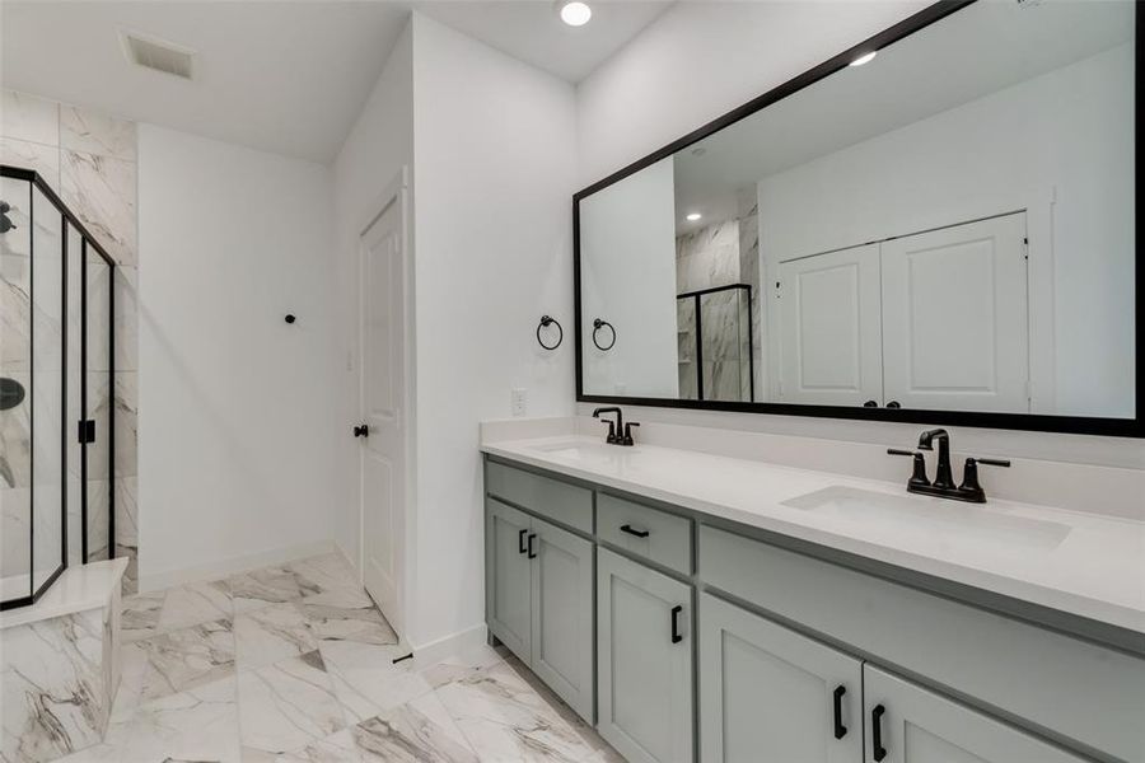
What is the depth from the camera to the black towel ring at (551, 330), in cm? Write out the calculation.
Edges: (548, 314), (548, 351)
Physical span across the view ≈ 17.6 cm
Span in the image = 351 - 314 = 37 px
Focal length ≈ 490 px
Depth = focal length · physical span / span in the image = 490 · 17.6 / 37 = 233.1 cm
